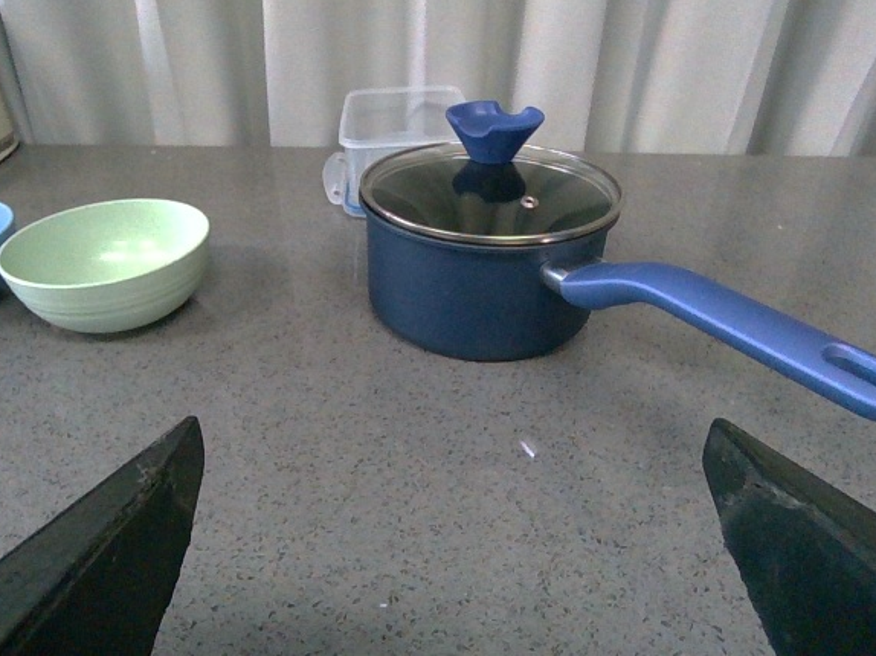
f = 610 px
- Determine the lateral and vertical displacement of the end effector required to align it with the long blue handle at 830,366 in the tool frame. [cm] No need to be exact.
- 16cm right; 7cm down.
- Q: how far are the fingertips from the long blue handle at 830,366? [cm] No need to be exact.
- About 21cm.
